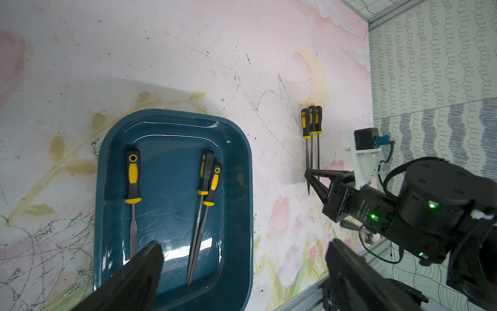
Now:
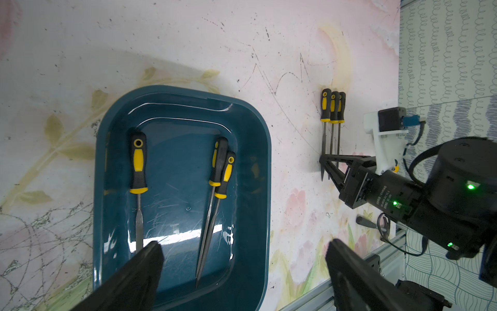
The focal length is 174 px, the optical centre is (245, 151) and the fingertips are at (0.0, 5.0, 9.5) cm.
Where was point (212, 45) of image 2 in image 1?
[199, 70]
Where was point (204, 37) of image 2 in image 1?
[192, 64]
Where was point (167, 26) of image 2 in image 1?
[158, 56]
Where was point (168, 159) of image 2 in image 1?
[159, 172]
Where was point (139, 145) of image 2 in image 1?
[134, 160]
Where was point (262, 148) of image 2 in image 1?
[244, 159]
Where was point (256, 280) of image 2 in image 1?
[243, 282]
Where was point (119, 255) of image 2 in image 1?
[114, 262]
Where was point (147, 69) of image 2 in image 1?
[141, 93]
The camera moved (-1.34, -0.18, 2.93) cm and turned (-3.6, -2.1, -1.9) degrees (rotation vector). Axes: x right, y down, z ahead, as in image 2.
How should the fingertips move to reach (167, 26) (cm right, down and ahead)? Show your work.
Same point in image 1: (158, 56)
Lens distortion: small
With the camera's turn undone = (158, 56) rotated by (3.6, 2.1, 1.9) degrees = (166, 40)
Shift in y = 40 - 26 = 14 px
Pixels from centre = 40 - 151 = -111 px
Depth = (focal length × move down - pixels from centre × move ahead) / shift = (174 × (-0.18) - (-111) × 2.93) / 14 = (-31.32 - (-325.23)) / 14 = 293.91 / 14 = 21.0 cm
Right of the camera ≈ -9.4 cm
Down from the camera ≈ -14.1 cm
From the fingertips = (right, down, depth) - fingertips = (-9.4, -14.1, 21.0) - (0.0, 5.0, 9.5) = (-9.4, -19.1, 11.5) cm
If I closed now, would that point be between the fingertips? no
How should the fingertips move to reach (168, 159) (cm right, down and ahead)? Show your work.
Same point in image 1: (159, 172)
Lens distortion: small
With the camera's turn undone = (159, 172) rotated by (3.6, 2.1, 1.9) degrees = (167, 158)
Shift in x = 167 - 168 = -1 px, too small to triangulate
Estimated depth ≈ 21.2 cm
Right of the camera = (x - centre x) × depth / focal length = (168 - 245) × 21.2 / 174 = -9.4 cm
Down from the camera = (y - centre y) × depth / focal length = (159 - 151) × 21.2 / 174 = 1.0 cm
From the fingertips = (right, down, depth) - fingertips = (-9.4, 1.0, 21.2) - (0.0, 5.0, 9.5) = (-9.4, -4.0, 11.7) cm
If I closed now, would that point be between the fingertips? no
